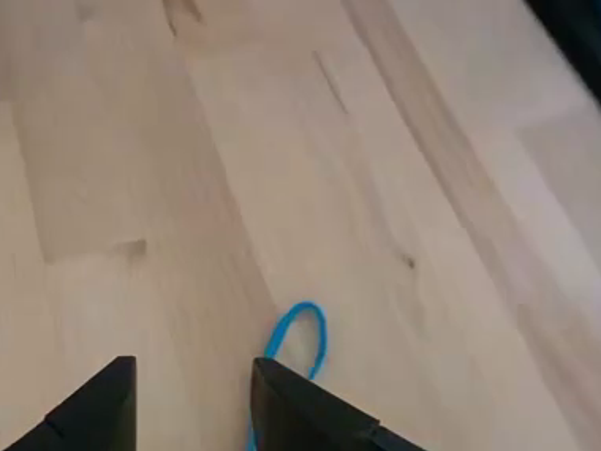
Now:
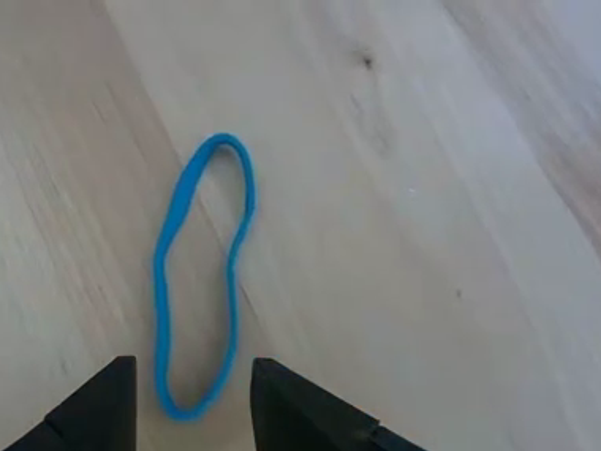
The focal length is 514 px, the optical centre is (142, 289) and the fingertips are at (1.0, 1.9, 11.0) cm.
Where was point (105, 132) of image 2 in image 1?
[227, 287]
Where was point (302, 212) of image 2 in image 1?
[358, 363]
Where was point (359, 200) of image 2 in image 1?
[399, 361]
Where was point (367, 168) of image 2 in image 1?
[406, 339]
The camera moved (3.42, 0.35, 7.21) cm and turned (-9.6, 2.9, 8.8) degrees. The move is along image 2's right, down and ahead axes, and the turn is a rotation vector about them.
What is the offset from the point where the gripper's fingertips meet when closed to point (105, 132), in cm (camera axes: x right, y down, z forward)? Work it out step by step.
Same point in image 1: (227, 287)
Lens distortion: small
With the camera's turn undone = (227, 287) rotated by (9.6, -2.9, -8.8) degrees = (194, 189)
Parallax in x = 194 - 105 = 89 px
Pixels from centre = 194 - 142 = 52 px
Depth = (focal length * move right - pixels from centre * move ahead) / parallax = (514 * 3.42 - 52 * 7.21) / 89 = (1757.88 - 374.92) / 89 = 1382.96 / 89 = 15.5 cm
Right of the camera = (x - centre x) * depth / focal length = (105 - 142) * 15.5 / 514 = -1.1 cm
Down from the camera = (y - centre y) * depth / focal length = (132 - 289) * 15.5 / 514 = -4.7 cm
From the fingertips = (right, down, depth) - fingertips = (-1.1, -4.7, 15.5) - (1.0, 1.9, 11.0) = (-2.1, -6.6, 4.5) cm
Between the fingers? no
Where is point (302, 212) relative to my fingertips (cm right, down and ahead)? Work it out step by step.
Same point in image 1: (358, 363)
Lens distortion: small
With the camera's turn undone = (358, 363) rotated by (9.6, -2.9, -8.8) degrees = (329, 245)
Parallax in y = 245 - 212 = 33 px
Pixels from centre = 245 - 289 = -44 px
Depth = (focal length * move down - pixels from centre * move ahead) / parallax = (514 * 0.35 - (-44) * 7.21) / 33 = (179.9 - (-317.24)) / 33 = 497.14 / 33 = 15.1 cm
Right of the camera = (x - centre x) * depth / focal length = (302 - 142) * 15.1 / 514 = 4.7 cm
Down from the camera = (y - centre y) * depth / focal length = (212 - 289) * 15.1 / 514 = -2.3 cm
From the fingertips = (right, down, depth) - fingertips = (4.7, -2.3, 15.1) - (1.0, 1.9, 11.0) = (3.7, -4.2, 4.1) cm
Between the fingers? no
